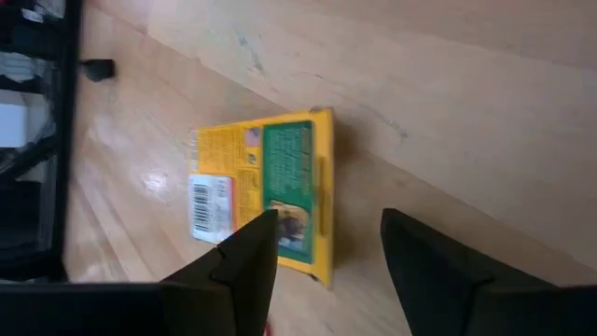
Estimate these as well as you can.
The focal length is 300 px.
Does the end effector have to travel left to line up with the green label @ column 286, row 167?
Answer:
yes
How far forward, along the gripper's axis, is the green label from the tips of the jaws?
Answer:
approx. 26mm
